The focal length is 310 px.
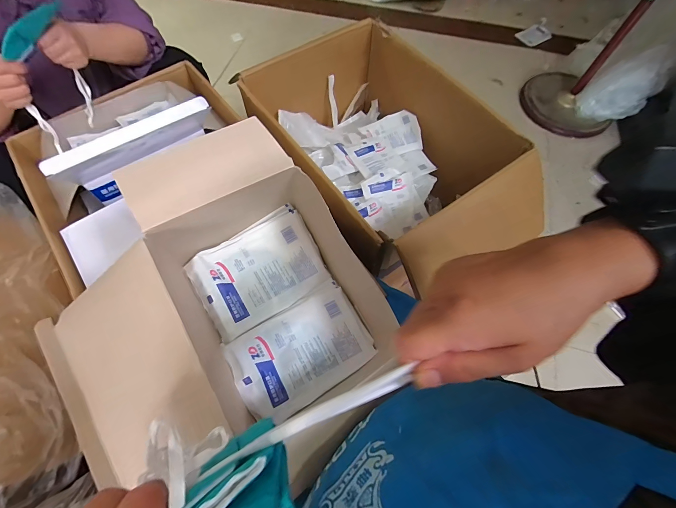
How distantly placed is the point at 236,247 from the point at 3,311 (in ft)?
1.46

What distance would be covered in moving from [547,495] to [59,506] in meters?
0.55

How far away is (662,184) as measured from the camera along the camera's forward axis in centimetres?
17.4

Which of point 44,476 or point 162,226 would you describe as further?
point 44,476

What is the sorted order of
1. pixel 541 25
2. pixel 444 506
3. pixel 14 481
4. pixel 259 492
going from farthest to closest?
1. pixel 541 25
2. pixel 14 481
3. pixel 444 506
4. pixel 259 492

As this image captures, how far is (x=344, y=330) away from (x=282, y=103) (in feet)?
2.32

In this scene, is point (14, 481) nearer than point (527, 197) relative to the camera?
Yes

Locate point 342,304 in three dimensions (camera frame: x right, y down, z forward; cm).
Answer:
(0.7, 7.8, 48.3)

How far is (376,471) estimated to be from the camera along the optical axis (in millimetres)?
249

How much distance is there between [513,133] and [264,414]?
764 millimetres

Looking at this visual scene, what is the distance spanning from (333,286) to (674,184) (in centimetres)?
38.7

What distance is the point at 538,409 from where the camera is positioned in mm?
223

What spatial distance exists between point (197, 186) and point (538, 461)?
393 mm

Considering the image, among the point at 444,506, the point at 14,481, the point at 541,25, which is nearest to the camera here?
the point at 444,506

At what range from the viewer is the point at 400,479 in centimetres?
22.6

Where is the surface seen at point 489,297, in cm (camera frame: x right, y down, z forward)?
(8.3, 2.4, 17.3)

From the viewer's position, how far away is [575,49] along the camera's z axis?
2009 mm

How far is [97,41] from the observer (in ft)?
2.25

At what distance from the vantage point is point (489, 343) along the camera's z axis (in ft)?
0.56

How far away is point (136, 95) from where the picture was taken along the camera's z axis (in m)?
0.76

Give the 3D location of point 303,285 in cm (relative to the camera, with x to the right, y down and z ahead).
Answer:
(-5.4, 4.9, 49.0)

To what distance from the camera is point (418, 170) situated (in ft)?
3.04
